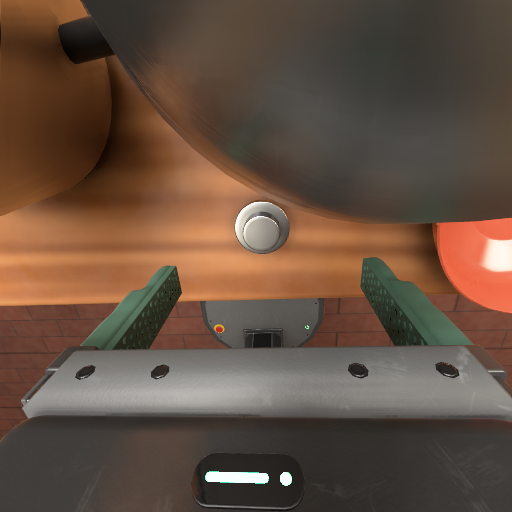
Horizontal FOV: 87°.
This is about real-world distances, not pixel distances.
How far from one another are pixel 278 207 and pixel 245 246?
53 mm

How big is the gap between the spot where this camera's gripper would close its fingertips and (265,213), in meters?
0.11

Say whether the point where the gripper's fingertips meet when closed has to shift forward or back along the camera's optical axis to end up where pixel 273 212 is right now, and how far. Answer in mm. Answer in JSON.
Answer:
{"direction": "forward", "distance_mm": 98}

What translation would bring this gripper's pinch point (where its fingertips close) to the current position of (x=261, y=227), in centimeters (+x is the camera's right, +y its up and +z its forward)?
(-0.2, 3.9, 8.8)

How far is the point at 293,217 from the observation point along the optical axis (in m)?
0.27

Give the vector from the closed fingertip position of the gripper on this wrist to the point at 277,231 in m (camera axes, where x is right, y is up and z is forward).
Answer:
(0.013, 0.035, 0.089)

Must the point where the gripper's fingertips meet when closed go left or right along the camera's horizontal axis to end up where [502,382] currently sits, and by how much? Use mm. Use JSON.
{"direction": "right", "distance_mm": 62}

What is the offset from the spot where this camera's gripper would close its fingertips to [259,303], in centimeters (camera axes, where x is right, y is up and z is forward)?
(0.8, -19.4, 99.8)

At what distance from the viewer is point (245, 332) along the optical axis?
1213 millimetres

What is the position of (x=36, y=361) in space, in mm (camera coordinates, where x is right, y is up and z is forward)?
(-1437, -691, 1746)

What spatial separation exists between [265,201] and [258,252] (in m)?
0.05

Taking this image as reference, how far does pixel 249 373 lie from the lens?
67mm

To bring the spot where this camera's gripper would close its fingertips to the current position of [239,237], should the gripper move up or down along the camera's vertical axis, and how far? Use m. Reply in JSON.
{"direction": "up", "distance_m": 0.031}

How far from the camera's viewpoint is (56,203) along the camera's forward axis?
27.9cm

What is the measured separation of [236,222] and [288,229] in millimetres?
53

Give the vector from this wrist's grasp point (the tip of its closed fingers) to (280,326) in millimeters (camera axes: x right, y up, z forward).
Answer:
(103, -306, 1042)

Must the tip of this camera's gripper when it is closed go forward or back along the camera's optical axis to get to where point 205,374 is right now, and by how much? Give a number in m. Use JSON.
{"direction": "back", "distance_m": 0.095}

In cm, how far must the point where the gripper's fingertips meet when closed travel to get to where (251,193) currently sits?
12.4

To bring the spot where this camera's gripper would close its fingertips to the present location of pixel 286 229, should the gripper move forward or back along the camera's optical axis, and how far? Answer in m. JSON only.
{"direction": "forward", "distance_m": 0.104}

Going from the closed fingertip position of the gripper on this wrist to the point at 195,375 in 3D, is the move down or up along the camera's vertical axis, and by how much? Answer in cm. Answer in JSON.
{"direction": "down", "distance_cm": 1.8}
